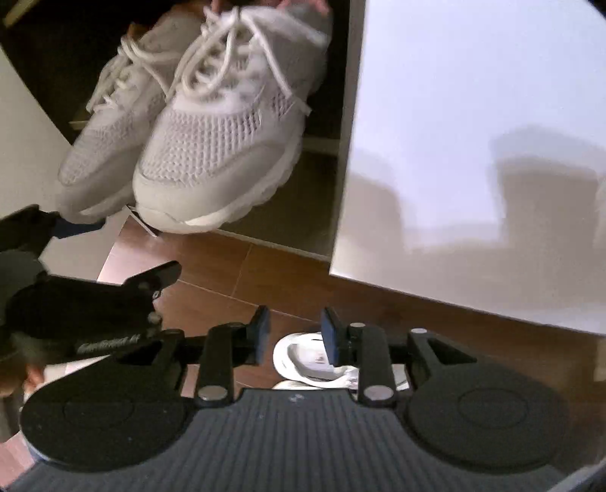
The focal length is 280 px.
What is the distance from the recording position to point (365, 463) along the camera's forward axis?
0.038 meters

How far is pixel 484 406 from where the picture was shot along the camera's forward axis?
0.154 ft

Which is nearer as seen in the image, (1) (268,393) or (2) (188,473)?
(2) (188,473)

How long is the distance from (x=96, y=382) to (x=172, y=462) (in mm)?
33

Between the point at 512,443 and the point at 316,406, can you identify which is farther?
the point at 316,406

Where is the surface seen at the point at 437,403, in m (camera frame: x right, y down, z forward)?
(0.029, 0.034, 0.051)

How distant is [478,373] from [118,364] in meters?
0.096

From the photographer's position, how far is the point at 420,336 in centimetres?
8.5

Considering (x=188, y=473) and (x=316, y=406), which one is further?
(x=316, y=406)

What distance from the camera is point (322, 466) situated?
3.8cm

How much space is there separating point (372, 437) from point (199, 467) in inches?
1.27

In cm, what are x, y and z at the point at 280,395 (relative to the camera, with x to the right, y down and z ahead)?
(-0.6, 3.3, 5.8)

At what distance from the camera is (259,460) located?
39 millimetres

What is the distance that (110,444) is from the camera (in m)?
0.035

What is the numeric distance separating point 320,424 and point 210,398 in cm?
2.5

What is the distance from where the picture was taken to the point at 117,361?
0.064m

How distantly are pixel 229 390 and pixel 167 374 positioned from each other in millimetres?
19

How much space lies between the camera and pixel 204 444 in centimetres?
4.2

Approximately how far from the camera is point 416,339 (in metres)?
0.082

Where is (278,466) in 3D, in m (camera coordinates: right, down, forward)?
(-0.005, 0.037, 0.038)

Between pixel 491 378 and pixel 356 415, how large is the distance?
1.46 inches
